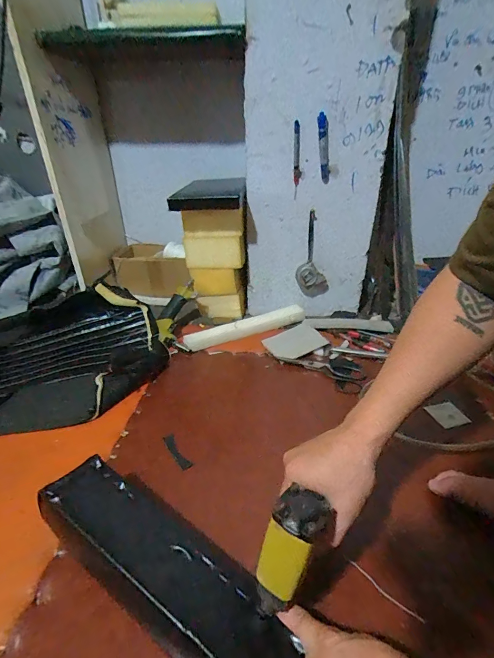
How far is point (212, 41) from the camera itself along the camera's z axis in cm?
83.6

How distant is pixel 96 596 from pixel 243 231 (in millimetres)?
768

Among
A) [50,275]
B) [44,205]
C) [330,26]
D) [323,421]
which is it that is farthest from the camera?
[44,205]

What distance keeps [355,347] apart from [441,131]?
2.248 ft

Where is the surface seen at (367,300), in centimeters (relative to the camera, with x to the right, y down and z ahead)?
(34.6, -8.3, 100.1)

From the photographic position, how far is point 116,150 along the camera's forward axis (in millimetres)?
997

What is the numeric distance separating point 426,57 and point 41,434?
51.70 inches

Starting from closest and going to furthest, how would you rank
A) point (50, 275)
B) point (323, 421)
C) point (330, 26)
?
point (323, 421) < point (330, 26) < point (50, 275)

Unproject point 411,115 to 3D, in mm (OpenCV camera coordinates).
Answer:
(462, -599, 976)

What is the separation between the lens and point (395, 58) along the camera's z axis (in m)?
0.766

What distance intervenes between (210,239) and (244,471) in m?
0.557

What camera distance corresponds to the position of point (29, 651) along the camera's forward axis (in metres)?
0.381

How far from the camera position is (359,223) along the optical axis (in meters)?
0.906

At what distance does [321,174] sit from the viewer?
0.858 meters

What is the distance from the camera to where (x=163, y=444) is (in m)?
0.627

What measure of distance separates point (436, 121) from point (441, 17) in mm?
250

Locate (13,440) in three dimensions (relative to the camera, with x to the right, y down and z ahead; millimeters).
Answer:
(-428, 204, 637)

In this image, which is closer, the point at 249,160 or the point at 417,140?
the point at 249,160

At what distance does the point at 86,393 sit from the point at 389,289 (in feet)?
2.721

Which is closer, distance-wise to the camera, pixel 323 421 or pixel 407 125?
pixel 323 421

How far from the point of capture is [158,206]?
119.4cm

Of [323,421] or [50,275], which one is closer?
[323,421]

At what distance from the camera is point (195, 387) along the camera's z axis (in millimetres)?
766
